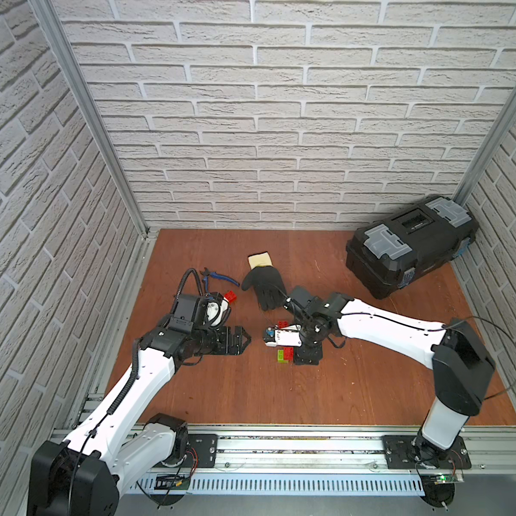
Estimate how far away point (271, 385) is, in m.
0.859
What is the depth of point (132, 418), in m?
0.469
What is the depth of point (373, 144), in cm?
99.8
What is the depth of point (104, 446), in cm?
41.2
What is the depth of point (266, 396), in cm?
84.4
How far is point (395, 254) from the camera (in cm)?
92.5
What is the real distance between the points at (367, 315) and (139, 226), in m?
0.998
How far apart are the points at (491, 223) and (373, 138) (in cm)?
46.1
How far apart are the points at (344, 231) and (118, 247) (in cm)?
83.8
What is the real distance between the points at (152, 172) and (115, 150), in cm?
12.5
